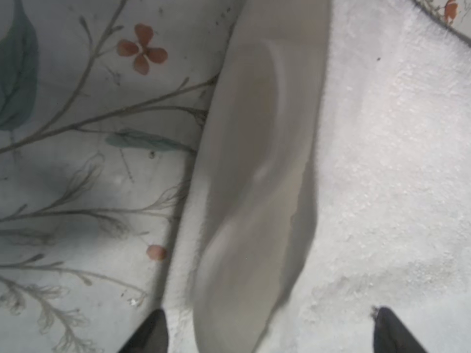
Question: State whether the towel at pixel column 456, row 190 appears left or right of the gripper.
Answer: Right, I think.

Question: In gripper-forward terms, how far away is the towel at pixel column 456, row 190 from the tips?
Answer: Around 3.5 in to go.

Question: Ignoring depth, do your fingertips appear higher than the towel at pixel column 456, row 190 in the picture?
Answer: No.

